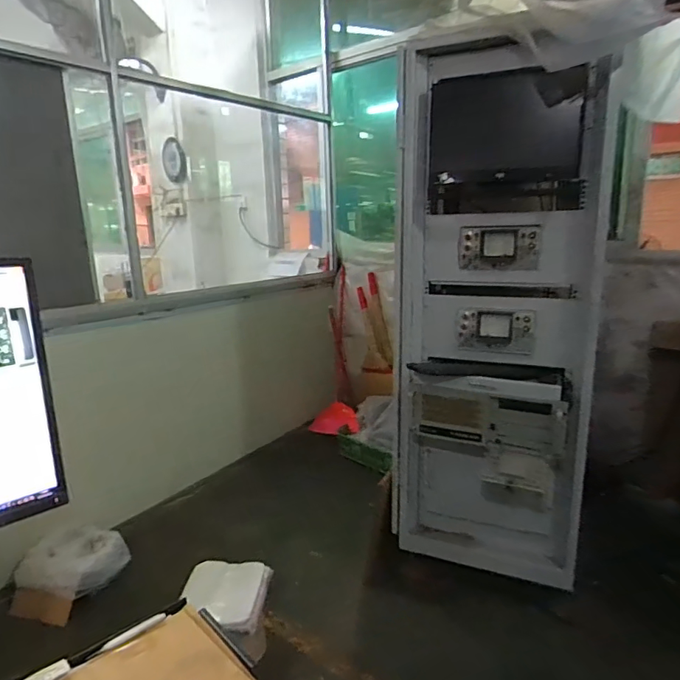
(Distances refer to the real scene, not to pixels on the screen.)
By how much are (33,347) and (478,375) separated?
4.065ft

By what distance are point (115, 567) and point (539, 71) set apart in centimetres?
226.9

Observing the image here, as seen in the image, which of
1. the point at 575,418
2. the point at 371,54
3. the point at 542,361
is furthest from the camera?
the point at 371,54

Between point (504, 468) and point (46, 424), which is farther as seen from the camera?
point (504, 468)

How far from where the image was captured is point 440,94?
1736 mm

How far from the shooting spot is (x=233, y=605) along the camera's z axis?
1.776 metres

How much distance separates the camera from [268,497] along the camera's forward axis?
214.9 centimetres

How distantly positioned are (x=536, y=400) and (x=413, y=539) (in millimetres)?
728

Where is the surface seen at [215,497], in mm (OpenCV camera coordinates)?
(-539, 683, 2146)

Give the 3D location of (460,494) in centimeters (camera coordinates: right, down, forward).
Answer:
(40.9, 52.4, 167.8)

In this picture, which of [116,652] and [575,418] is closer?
[116,652]

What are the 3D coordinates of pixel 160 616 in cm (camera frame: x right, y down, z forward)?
(-25.1, 38.7, 69.1)

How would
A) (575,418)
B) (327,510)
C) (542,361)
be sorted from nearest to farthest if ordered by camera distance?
(575,418) → (542,361) → (327,510)

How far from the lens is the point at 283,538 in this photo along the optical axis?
6.809 feet

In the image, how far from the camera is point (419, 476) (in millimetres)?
1744

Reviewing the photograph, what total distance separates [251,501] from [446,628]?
914mm

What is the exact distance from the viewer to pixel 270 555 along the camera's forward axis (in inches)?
80.80

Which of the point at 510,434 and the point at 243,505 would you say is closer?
the point at 510,434

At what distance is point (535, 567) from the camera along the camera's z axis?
5.226 feet

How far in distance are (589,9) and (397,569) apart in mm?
1840

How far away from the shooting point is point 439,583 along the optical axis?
5.918 ft

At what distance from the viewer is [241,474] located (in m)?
2.238

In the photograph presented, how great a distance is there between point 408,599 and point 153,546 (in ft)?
3.488
